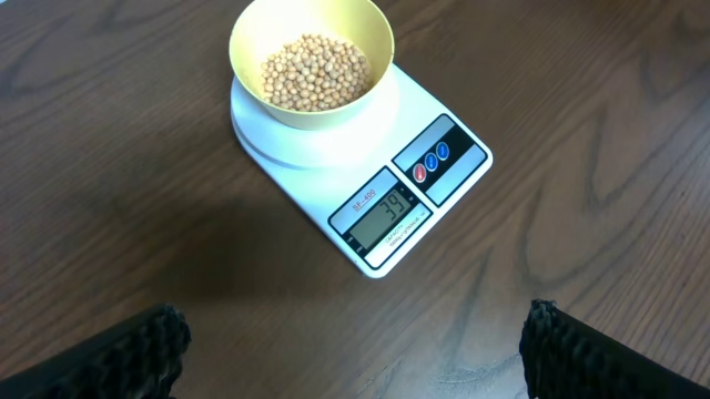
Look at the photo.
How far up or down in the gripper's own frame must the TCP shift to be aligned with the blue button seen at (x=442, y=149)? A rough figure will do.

down by 1 inch

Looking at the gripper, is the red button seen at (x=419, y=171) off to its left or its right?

right

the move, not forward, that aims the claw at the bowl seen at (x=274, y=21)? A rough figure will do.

left by 3 inches, up by 3 inches

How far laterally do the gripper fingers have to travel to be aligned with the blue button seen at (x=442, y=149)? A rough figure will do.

right by 3 inches

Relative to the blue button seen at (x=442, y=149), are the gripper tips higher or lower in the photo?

lower

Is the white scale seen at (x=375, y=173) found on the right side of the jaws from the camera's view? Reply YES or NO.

YES

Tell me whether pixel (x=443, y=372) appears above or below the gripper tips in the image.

below

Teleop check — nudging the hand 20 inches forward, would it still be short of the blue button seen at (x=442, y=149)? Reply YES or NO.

NO

